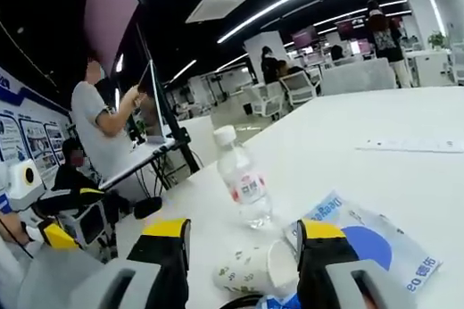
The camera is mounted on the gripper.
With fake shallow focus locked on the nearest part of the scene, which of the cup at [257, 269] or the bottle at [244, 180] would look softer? the bottle
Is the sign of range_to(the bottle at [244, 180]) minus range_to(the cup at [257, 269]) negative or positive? positive
